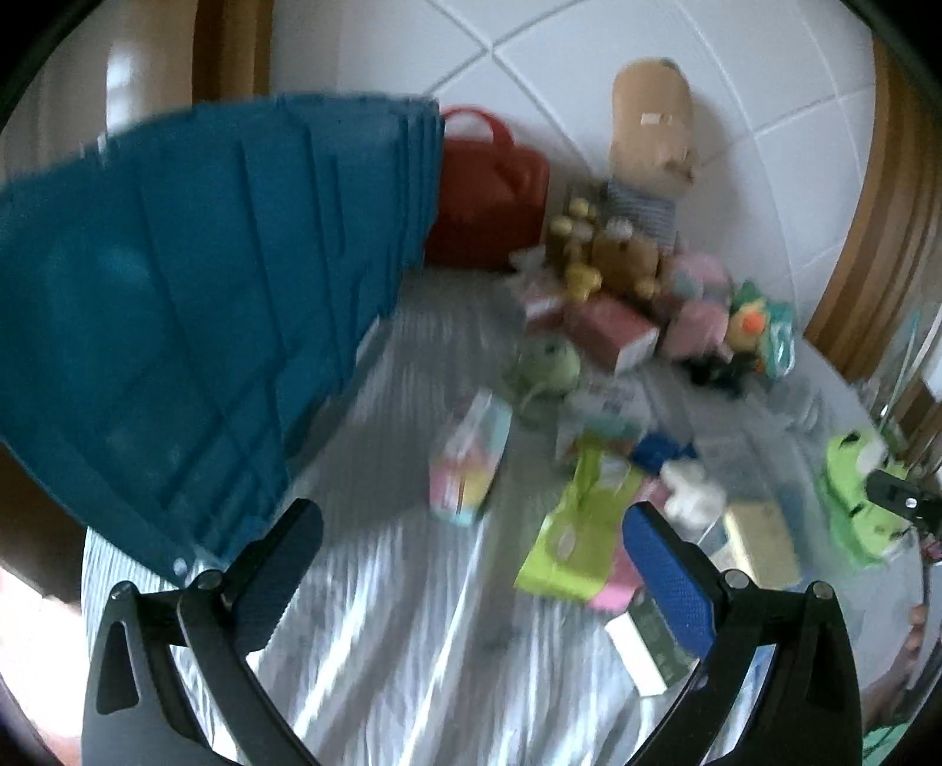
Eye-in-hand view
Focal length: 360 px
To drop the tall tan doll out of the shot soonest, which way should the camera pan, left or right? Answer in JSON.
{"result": "left"}
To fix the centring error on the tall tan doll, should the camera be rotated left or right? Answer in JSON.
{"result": "right"}
